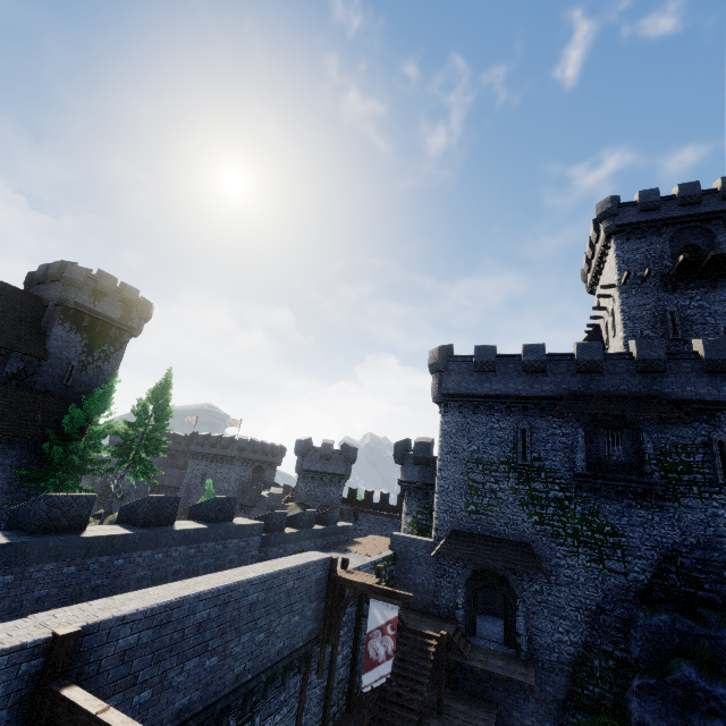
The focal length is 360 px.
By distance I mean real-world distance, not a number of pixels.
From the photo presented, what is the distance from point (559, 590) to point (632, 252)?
2554 centimetres

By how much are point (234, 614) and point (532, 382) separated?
20218mm

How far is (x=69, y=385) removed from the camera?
101 ft

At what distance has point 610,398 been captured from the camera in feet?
68.6

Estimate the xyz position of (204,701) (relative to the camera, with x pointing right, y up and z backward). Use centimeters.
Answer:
(-381, -816, -875)

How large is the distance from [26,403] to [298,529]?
2296 cm

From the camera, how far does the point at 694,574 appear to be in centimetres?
1739

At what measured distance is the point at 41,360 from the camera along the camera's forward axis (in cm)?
2869

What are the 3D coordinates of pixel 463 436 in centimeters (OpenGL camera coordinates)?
(663, -483, -2397)

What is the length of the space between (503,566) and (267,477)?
46009 mm

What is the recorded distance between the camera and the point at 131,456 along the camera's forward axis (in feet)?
103

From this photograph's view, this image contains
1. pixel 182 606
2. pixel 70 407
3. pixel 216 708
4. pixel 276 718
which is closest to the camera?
pixel 182 606

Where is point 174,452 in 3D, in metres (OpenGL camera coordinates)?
(-34.50, -16.27, -66.31)

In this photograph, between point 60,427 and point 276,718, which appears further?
point 60,427

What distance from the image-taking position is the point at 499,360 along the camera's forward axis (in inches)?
952

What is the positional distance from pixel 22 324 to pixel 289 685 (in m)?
32.5

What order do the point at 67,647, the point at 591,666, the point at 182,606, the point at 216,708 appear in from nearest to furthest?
the point at 67,647 → the point at 182,606 → the point at 216,708 → the point at 591,666

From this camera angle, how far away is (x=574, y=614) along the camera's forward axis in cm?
1888

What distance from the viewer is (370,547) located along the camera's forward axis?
916 inches

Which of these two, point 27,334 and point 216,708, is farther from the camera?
point 27,334

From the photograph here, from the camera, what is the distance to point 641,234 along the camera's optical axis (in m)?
29.0

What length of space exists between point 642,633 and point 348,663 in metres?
13.2

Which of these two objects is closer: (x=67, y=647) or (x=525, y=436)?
(x=67, y=647)
